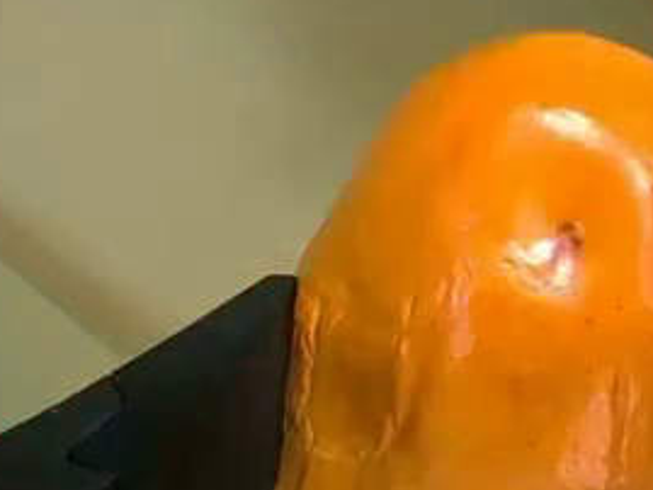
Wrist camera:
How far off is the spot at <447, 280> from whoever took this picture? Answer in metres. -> Approx. 0.082 m
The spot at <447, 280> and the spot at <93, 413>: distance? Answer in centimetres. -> Approx. 3.5 cm
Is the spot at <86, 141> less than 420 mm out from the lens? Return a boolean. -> True
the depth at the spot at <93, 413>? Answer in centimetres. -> Approx. 7.3 cm
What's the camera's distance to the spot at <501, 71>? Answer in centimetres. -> Approx. 8.8 cm
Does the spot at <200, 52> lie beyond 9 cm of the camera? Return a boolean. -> True
